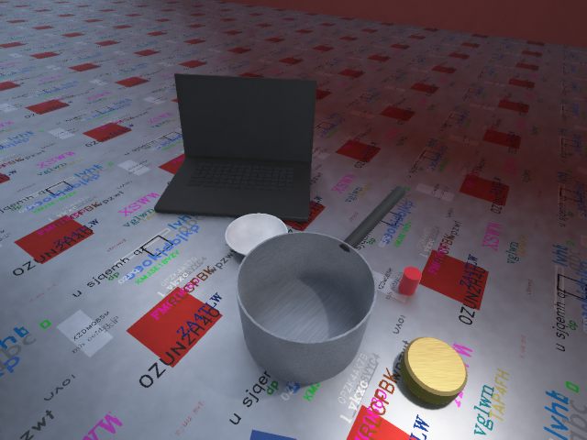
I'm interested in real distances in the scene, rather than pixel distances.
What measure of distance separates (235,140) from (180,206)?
0.25 m

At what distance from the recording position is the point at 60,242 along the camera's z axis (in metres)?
0.67

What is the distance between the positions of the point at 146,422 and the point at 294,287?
29.2cm

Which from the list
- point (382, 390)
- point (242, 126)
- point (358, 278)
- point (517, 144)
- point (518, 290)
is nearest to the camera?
point (382, 390)

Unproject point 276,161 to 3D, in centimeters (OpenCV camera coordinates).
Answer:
(-4.7, -16.3, 91.6)

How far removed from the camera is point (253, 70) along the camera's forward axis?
1627 millimetres

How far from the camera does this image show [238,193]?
2.619 feet

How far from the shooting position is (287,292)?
0.58 m

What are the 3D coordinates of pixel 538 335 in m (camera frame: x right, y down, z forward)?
(0.402, 0.188, 0.537)

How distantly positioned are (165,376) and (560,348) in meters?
0.61

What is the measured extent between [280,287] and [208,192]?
13.23 inches

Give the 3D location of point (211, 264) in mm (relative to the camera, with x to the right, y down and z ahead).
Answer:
(-159, 86, 637)

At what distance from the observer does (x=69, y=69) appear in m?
1.56

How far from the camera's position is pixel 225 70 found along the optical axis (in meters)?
1.61

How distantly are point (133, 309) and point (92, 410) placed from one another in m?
0.16

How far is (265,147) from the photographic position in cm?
89.7

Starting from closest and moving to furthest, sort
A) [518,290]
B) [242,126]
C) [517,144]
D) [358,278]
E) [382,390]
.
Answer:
[382,390] → [358,278] → [518,290] → [242,126] → [517,144]

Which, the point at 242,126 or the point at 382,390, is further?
the point at 242,126

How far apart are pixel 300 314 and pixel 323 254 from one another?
0.11 m

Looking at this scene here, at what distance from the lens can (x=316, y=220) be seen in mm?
747

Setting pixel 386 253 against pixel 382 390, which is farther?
pixel 386 253

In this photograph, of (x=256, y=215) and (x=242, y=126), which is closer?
(x=256, y=215)

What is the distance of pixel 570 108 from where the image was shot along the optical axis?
1330mm
